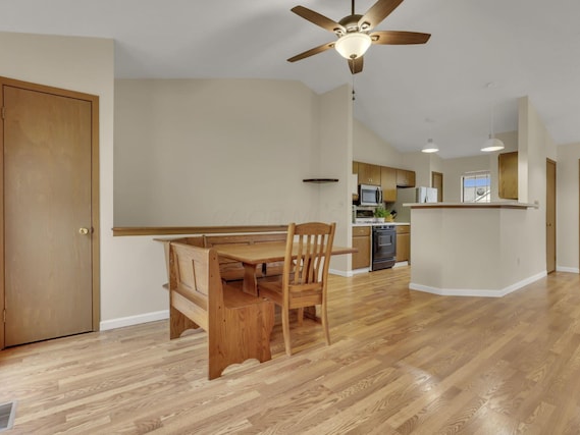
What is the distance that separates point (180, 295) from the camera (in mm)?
2372

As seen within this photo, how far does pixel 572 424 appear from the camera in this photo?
1.60m

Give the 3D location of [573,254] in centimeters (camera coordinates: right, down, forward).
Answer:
(505, 66, 580)

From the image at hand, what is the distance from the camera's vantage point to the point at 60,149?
2.49 m

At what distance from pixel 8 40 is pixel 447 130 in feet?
21.3

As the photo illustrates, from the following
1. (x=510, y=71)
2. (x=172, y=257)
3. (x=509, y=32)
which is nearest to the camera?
(x=172, y=257)

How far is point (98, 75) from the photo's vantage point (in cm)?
267

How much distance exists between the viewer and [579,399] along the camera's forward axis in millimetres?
1812

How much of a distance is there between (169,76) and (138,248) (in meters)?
2.62

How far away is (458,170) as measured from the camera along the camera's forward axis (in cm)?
753

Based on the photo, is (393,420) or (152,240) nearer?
(393,420)

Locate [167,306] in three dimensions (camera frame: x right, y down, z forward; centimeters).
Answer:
(-121, 87, 302)

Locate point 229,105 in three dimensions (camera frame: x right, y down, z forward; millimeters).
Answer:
(-926, -1710, 4709)

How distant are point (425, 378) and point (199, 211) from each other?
3517mm

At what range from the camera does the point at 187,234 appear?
3025mm

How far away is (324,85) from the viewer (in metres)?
5.14

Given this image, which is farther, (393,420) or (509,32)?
(509,32)

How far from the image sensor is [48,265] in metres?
2.44

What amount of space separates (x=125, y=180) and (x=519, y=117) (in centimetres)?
565

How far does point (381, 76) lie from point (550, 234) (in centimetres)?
424

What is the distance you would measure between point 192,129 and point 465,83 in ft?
12.8

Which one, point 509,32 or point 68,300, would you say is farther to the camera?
point 509,32

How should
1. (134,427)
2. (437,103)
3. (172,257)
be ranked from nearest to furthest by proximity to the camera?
(134,427), (172,257), (437,103)
